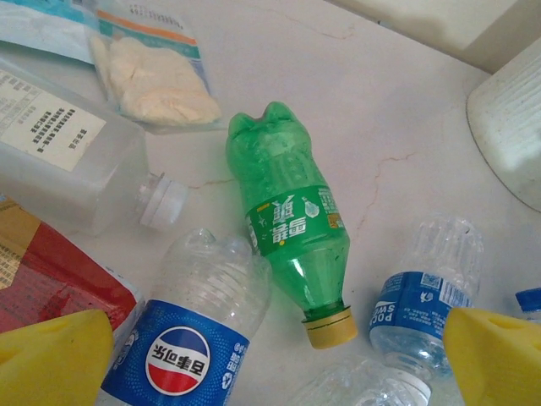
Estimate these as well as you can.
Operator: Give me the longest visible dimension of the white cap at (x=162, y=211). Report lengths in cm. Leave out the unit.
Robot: 2.7
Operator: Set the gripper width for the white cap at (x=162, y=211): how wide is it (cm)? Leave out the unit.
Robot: 1.7
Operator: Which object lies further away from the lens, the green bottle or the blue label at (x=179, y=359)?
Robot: green bottle
